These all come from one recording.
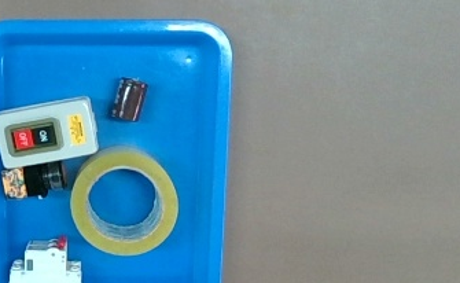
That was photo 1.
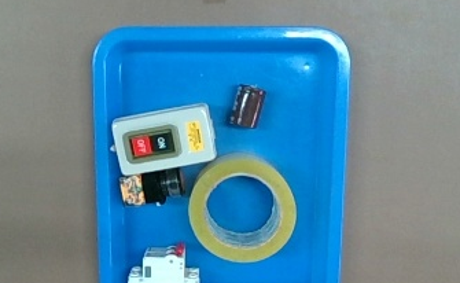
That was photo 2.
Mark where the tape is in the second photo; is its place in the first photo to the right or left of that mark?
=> left
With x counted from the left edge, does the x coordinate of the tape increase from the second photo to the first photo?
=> no
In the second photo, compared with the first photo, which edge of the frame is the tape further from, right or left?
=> left
